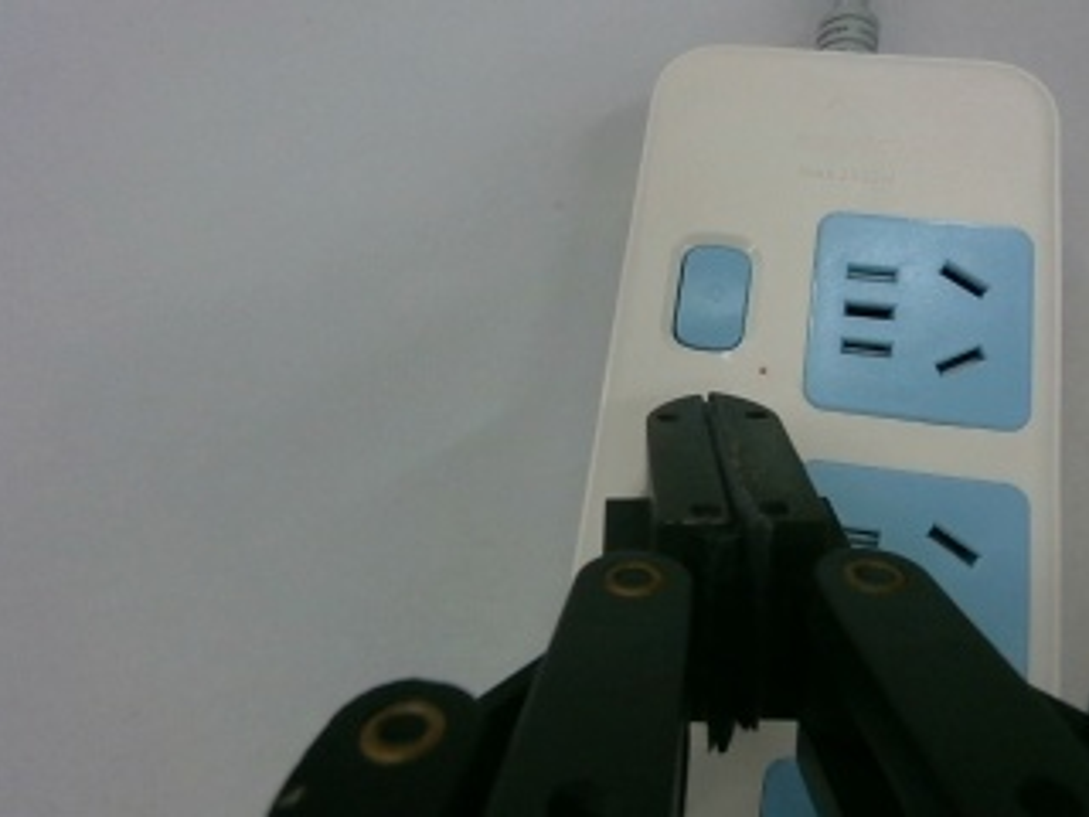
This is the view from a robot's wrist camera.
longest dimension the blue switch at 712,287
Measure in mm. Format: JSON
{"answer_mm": 18}
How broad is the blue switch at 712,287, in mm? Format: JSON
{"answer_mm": 11}
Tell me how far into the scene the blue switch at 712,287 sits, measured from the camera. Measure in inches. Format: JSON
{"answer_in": 4.8}
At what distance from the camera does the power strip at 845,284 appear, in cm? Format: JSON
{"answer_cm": 11.9}
